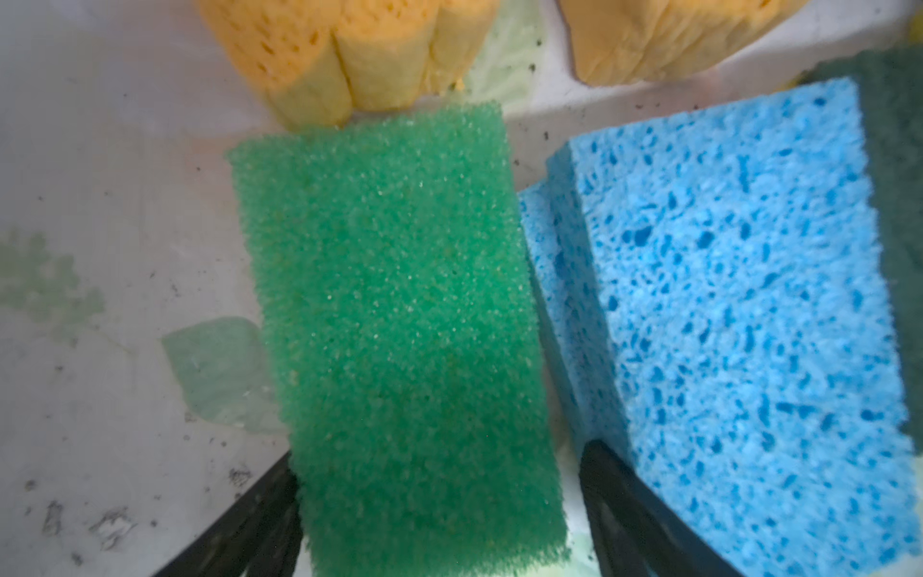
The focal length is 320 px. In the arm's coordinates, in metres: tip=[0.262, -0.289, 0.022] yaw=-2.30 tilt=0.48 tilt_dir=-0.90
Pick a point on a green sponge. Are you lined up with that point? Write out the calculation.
Green sponge: at (380, 213)
Spot straight below the gripper: (447, 465)
Offset right in the image ≈ -0.018 m
Offset up in the image ≈ 0.065 m
Image right, in the arm's axes = (cos(yaw), sin(yaw)) = (cos(-2.30), sin(-2.30)) = (-0.666, -0.746)
Image up, in the arm's axes = (-sin(yaw), cos(yaw)) = (0.746, -0.666)
Move = offset right × image right + offset up × image up = -0.018 × (-0.666, -0.746) + 0.065 × (0.746, -0.666) = (0.060, -0.030) m
New position = tip + move = (0.262, -0.289) + (0.060, -0.030) = (0.322, -0.319) m
Length of the move = √(0.060² + (-0.030)²) = 0.067 m
Lined up (within 0.02 m)? 0.067 ≥ 0.02, so no
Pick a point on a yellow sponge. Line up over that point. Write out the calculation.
Yellow sponge: at (636, 41)
Spot straight below the gripper: (447, 465)
Offset right in the image ≈ 0.049 m
Offset up in the image ≈ 0.108 m
Image right, in the arm's axes = (cos(yaw), sin(yaw)) = (cos(-2.30), sin(-2.30)) = (-0.666, -0.746)
Image up, in the arm's axes = (-sin(yaw), cos(yaw)) = (0.746, -0.666)
Move = offset right × image right + offset up × image up = 0.049 × (-0.666, -0.746) + 0.108 × (0.746, -0.666) = (0.048, -0.108) m
New position = tip + move = (0.262, -0.289) + (0.048, -0.108) = (0.310, -0.397) m
Length of the move = √(0.048² + (-0.108)²) = 0.118 m
Lined up already (within 0.02 m)? 0.118 ≥ 0.02, so no
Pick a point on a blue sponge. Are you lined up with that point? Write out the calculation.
Blue sponge: at (700, 221)
Spot straight below the gripper: (447, 465)
Offset right in the image ≈ 0.060 m
Offset up in the image ≈ 0.063 m
Image right, in the arm's axes = (cos(yaw), sin(yaw)) = (cos(-2.30), sin(-2.30)) = (-0.666, -0.746)
Image up, in the arm's axes = (-sin(yaw), cos(yaw)) = (0.746, -0.666)
Move = offset right × image right + offset up × image up = 0.060 × (-0.666, -0.746) + 0.063 × (0.746, -0.666) = (0.007, -0.087) m
New position = tip + move = (0.262, -0.289) + (0.007, -0.087) = (0.269, -0.376) m
Length of the move = √(0.007² + (-0.087)²) = 0.087 m
Lined up (within 0.02 m)? 0.087 ≥ 0.02, so no
